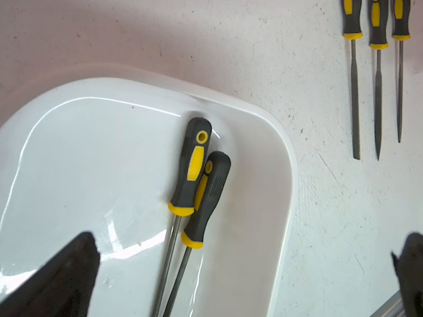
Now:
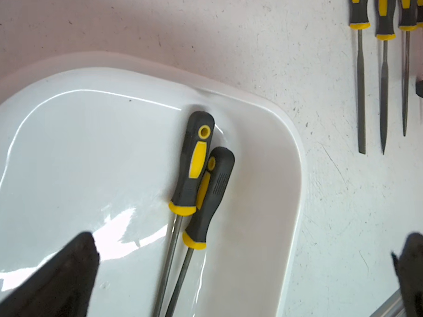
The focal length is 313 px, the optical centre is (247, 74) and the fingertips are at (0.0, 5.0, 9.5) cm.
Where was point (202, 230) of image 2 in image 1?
[200, 230]
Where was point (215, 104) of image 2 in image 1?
[213, 111]
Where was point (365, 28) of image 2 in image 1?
[359, 38]
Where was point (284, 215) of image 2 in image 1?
[276, 216]
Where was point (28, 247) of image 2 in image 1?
[36, 245]
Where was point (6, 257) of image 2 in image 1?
[17, 252]
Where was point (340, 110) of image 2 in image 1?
[334, 117]
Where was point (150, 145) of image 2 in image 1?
[151, 150]
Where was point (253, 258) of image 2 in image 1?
[248, 257]
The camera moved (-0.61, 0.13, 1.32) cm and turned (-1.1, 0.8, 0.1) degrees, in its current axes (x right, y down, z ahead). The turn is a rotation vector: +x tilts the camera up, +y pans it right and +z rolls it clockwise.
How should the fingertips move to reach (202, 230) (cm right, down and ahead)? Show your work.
Same point in image 1: (200, 230)
Lens distortion: small
Corrected for the turn = (200, 230) rotated by (1.1, -0.8, -0.1) degrees = (196, 223)
Parallax in y = 223 - 230 = -7 px, too small to triangulate
Depth by eye: about 20.1 cm
Right of the camera: about -2.9 cm
Down from the camera: about 9.4 cm
From the fingertips = (right, down, depth) - fingertips = (-2.9, 9.4, 20.1) - (0.0, 5.0, 9.5) = (-2.9, 4.4, 10.6) cm
Would closing now pinch that exact spot? no
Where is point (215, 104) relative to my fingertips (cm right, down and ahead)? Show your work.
Same point in image 1: (213, 111)
Lens distortion: small
Corrected for the turn = (213, 111) rotated by (1.1, -0.8, -0.1) degrees = (209, 105)
Parallax in x = 209 - 215 = -6 px, too small to triangulate
Depth by eye: about 21.3 cm
Right of the camera = (x - centre x) * depth / focal length = (215 - 247) * 21.3 / 313 = -2.2 cm
Down from the camera = (y - centre y) * depth / focal length = (104 - 74) * 21.3 / 313 = 2.0 cm
From the fingertips = (right, down, depth) - fingertips = (-2.2, 2.0, 21.3) - (0.0, 5.0, 9.5) = (-2.2, -3.0, 11.8) cm
Would closing now pinch that exact spot? no
